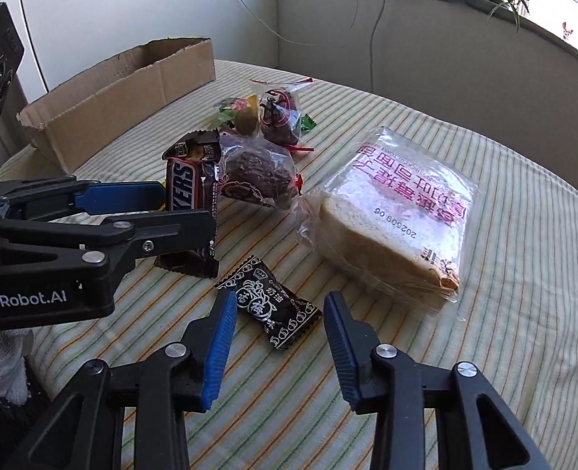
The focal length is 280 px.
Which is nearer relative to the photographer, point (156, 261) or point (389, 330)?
point (389, 330)

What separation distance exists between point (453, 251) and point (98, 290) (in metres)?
0.14

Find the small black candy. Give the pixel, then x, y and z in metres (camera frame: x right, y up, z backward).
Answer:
[271, 308], at (-0.008, -0.034, -0.127)

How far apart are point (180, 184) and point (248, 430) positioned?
125mm

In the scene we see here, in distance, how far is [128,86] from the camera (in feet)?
0.73

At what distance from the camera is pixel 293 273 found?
0.15 metres

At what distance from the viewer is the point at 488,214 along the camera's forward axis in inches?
6.96

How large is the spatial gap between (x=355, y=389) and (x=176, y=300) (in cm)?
10.6

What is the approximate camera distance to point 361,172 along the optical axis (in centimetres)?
13.8

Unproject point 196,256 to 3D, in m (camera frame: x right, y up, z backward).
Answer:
(-0.049, -0.012, -0.144)

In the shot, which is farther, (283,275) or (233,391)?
(283,275)

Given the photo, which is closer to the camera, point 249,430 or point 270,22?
point 249,430

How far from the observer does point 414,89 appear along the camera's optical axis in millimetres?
527

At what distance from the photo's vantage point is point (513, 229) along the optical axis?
16.7cm

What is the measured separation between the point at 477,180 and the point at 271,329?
0.21 metres

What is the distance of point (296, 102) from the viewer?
20.6 centimetres

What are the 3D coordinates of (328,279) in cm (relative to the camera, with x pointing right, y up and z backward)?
(2.1, -2.4, -14.8)

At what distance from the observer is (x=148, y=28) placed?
36.2 cm
